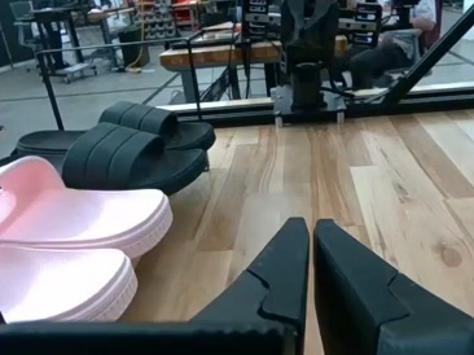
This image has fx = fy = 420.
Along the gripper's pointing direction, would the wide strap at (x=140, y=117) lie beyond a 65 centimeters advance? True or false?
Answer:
false
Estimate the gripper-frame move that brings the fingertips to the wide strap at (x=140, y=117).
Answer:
left 17.5 centimeters / down 5.9 centimeters / forward 39.4 centimeters
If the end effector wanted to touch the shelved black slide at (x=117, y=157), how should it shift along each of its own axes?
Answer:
left 16.8 centimeters / down 7.5 centimeters / forward 29.1 centimeters
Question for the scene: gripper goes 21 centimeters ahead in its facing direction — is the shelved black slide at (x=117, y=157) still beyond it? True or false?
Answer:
true
